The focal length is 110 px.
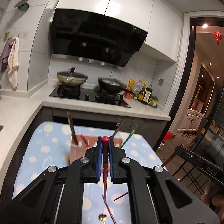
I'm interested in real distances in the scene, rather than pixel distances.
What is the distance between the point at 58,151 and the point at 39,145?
9.5 cm

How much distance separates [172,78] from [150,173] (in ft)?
4.444

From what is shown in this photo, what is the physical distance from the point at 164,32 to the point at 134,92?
877 millimetres

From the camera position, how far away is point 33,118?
487 millimetres

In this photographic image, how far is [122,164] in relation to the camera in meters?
0.073

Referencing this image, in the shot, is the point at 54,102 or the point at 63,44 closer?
the point at 54,102

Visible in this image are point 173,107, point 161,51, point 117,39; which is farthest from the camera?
point 173,107

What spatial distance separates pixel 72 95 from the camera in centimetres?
88.2

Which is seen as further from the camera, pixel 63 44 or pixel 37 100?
pixel 63 44

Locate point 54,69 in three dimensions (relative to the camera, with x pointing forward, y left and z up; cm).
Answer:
(106.7, 68.4, 51.7)

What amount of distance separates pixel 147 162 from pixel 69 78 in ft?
2.769

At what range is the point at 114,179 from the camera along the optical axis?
2.50 inches

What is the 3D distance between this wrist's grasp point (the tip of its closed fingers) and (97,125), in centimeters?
77.8

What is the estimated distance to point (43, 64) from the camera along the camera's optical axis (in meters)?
0.805

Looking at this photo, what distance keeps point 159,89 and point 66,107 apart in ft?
3.907

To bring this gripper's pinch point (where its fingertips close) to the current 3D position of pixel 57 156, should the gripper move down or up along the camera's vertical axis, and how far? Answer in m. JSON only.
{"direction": "down", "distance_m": 0.151}

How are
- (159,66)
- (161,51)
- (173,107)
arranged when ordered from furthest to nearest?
(159,66)
(173,107)
(161,51)

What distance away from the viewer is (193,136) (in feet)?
9.495

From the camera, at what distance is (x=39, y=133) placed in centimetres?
44.0

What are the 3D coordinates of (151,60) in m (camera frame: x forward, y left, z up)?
(1.364, -0.590, 0.753)

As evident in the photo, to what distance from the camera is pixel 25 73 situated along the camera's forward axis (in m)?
0.530

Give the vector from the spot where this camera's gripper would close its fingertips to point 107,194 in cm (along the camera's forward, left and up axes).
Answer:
(15.6, 0.1, -25.4)

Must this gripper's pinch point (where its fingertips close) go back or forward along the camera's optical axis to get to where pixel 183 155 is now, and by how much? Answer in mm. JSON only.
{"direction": "forward", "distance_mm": 20}

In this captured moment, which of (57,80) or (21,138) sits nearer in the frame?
(21,138)

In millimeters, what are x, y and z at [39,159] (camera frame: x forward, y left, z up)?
(313, 282, -188)

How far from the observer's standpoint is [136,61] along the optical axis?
131.6 centimetres

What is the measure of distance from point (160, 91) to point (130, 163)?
1.445m
